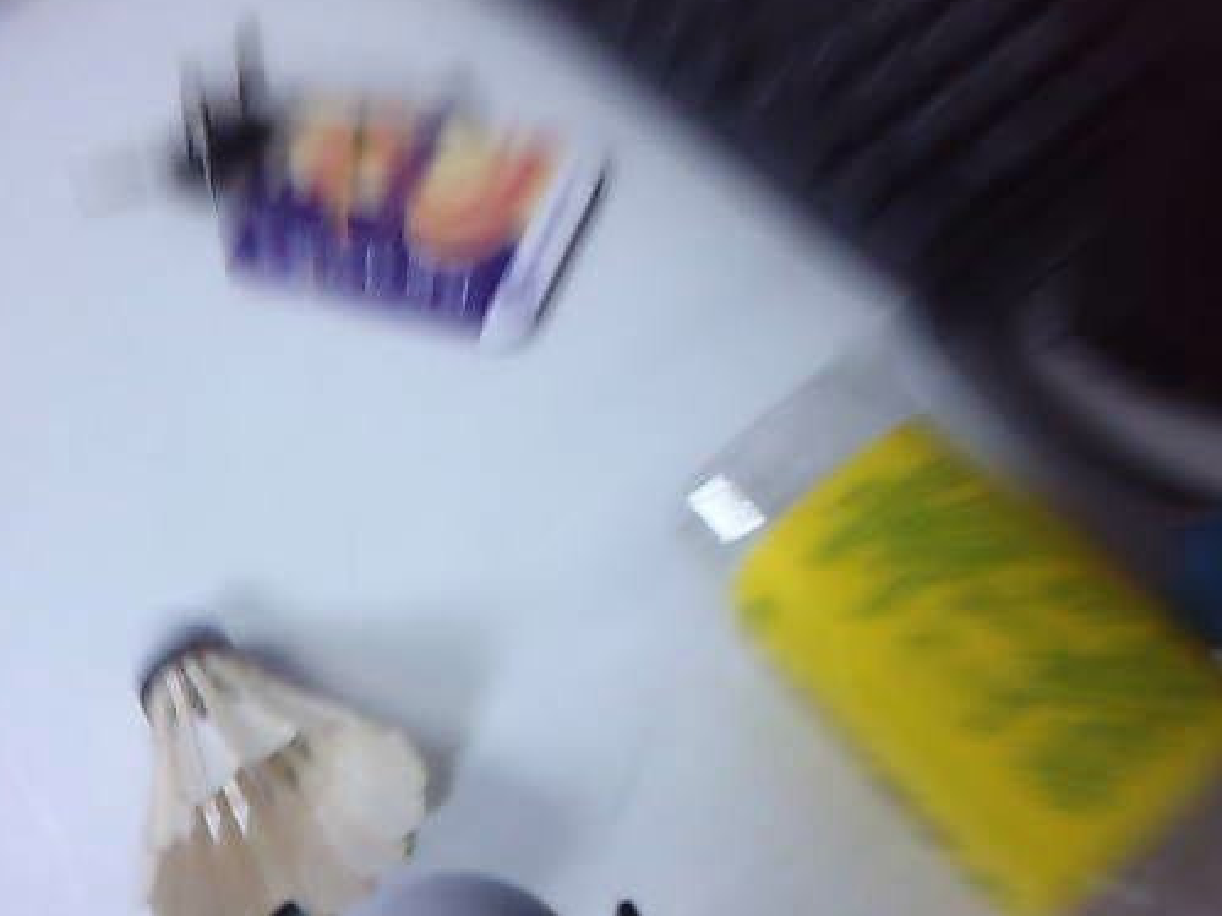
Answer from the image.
If you ran np.flipud on the photo, which side would the shuttlecock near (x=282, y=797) appear on, right or left?

left

Does a leftward nudge carry the shuttlecock toward the centre or away from the centre of the image?

away from the centre

